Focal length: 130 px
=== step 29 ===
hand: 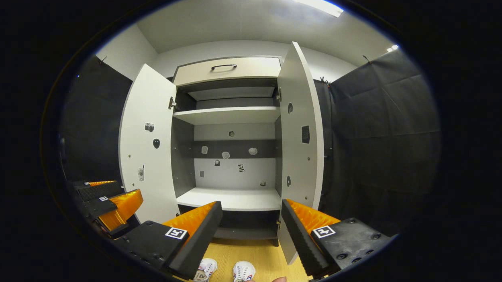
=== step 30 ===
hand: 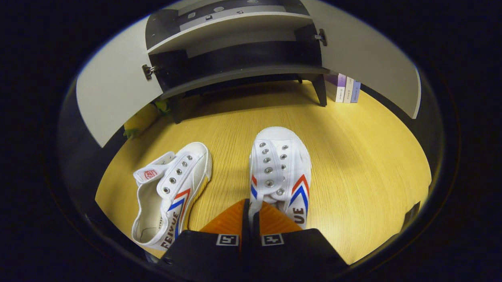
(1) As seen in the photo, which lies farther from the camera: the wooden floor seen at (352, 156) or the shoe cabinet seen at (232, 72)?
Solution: Farther: the shoe cabinet
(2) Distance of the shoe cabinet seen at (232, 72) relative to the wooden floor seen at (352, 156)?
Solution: 335 millimeters
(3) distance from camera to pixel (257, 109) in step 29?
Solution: Pixel (257, 109) in step 29 sits about 516 millimeters away.
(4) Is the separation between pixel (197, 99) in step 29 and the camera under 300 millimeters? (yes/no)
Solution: no
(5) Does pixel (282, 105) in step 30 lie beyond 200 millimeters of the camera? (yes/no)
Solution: yes
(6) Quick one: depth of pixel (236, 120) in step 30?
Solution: 320 millimeters from the camera.
